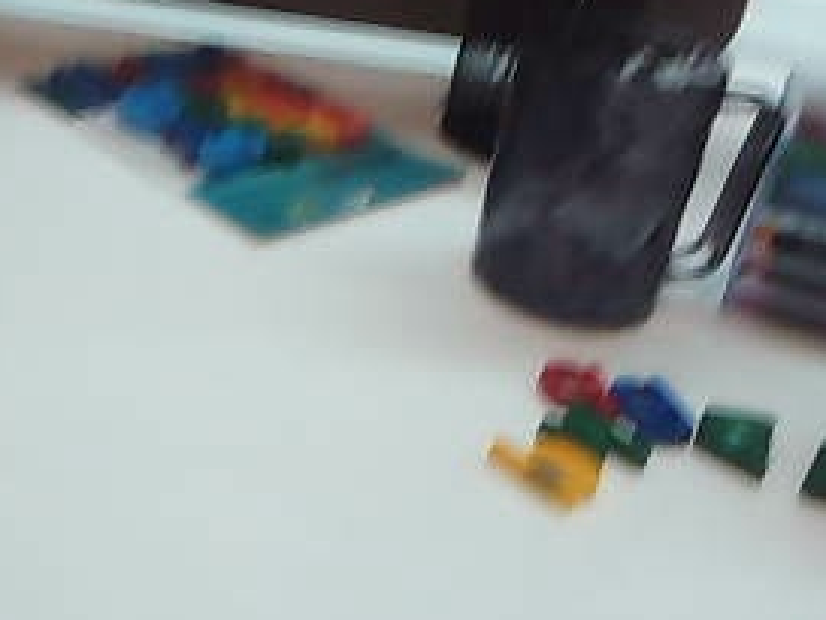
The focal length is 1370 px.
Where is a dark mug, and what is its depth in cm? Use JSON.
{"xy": [615, 98], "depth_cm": 46.9}
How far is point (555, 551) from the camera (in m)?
0.39
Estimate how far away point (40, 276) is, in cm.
48.6
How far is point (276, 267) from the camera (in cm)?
51.8
